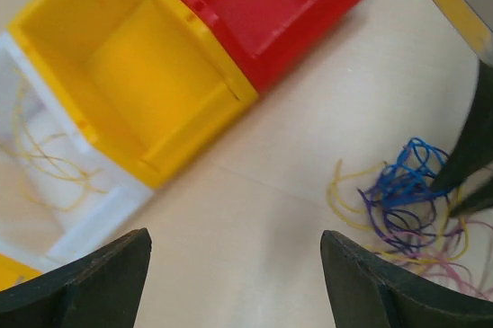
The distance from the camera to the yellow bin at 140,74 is 34.5 centimetres.
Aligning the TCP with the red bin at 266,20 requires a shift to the right.
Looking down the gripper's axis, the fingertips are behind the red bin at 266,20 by 24.5 centimetres.
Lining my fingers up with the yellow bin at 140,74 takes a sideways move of 9.9 centimetres to the left.
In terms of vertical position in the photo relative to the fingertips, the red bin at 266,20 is further up.
